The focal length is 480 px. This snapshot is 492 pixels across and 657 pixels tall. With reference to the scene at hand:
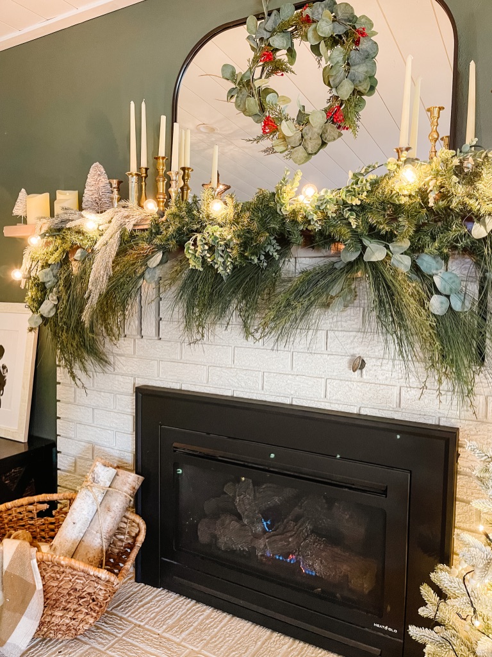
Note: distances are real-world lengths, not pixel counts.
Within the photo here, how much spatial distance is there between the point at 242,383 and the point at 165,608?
0.85 m

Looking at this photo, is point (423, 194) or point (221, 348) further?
point (221, 348)

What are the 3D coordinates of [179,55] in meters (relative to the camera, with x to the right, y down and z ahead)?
(-0.25, -1.01, 1.77)

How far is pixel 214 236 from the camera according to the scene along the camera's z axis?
1338 millimetres

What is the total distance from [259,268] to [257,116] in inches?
17.3

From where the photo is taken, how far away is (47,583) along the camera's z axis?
145cm

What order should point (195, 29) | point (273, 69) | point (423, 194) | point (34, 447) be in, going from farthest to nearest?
point (34, 447)
point (195, 29)
point (273, 69)
point (423, 194)

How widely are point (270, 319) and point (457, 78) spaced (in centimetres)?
83

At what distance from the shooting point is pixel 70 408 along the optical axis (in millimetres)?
2039

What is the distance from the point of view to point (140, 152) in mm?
1867

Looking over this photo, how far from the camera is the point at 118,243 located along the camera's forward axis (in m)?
1.54

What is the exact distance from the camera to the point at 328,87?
141cm

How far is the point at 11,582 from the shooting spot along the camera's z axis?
1461 mm

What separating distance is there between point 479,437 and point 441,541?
308 millimetres

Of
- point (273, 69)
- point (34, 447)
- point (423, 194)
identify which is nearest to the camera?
point (423, 194)

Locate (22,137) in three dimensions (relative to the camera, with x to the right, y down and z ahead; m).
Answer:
(-1.04, -0.89, 2.24)

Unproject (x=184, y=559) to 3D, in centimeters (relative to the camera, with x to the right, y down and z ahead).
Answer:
(-23, 85, 177)

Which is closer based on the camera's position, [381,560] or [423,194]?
[423,194]

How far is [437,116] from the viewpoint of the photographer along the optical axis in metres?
1.32

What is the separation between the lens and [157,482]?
5.86ft

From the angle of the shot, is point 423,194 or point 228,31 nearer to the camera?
point 423,194

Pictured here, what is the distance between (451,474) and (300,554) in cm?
59

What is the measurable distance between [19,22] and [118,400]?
168 centimetres
